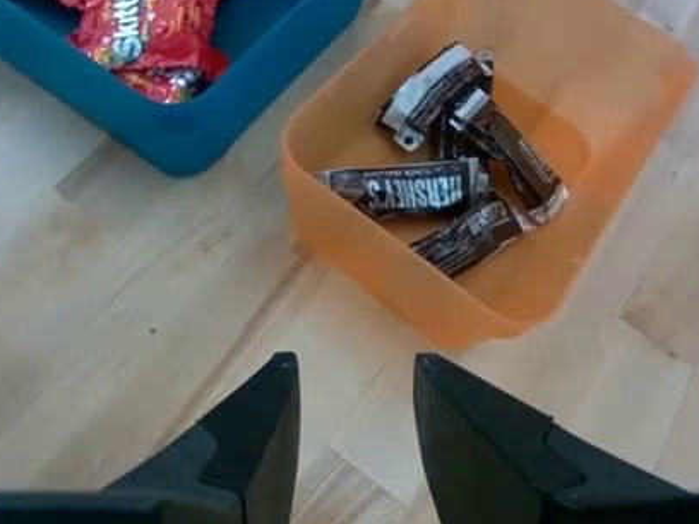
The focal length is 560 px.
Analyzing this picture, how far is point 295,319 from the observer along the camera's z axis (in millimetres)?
257

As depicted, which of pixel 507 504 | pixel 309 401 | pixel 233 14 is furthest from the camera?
pixel 233 14

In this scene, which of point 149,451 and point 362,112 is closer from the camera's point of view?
point 149,451

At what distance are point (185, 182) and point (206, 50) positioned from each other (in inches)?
2.74

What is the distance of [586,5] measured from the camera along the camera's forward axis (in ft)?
0.958

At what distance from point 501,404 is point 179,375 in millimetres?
185

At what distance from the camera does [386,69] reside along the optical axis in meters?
0.285

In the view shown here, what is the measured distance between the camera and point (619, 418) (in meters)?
0.270

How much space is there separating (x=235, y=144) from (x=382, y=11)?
0.447ft

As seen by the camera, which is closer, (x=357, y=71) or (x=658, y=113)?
(x=357, y=71)

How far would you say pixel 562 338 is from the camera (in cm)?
28.1

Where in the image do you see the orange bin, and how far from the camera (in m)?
(614, 84), 0.312 m

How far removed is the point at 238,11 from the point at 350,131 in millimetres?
105

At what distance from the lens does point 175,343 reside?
0.242m

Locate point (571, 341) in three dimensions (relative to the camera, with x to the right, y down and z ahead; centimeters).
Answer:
(10.9, 4.0, 28.1)

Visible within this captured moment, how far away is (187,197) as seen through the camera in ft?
0.889

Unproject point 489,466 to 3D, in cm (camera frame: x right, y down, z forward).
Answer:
(1.8, 2.7, 7.2)

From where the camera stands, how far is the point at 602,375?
277mm
